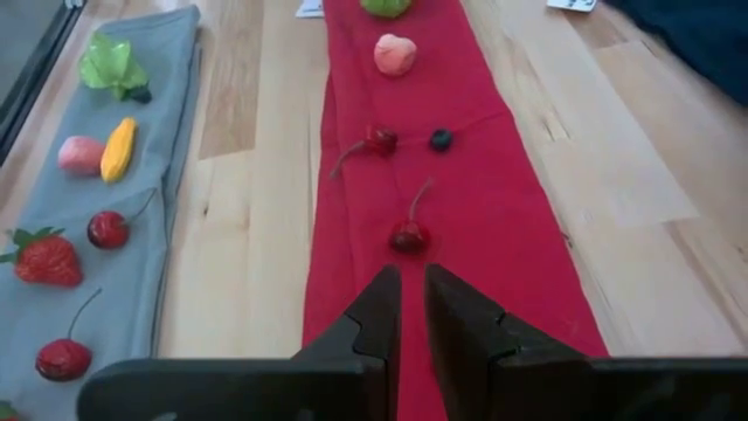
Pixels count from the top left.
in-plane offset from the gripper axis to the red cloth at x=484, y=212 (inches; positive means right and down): 2.1, 0.8
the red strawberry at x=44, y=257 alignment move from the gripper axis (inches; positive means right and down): -8.4, 2.0
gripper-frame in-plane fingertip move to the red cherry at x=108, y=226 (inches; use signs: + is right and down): -7.2, 1.5
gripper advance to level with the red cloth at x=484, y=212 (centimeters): 11.0
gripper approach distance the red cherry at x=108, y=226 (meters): 0.128
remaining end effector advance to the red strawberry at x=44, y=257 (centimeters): 11.1
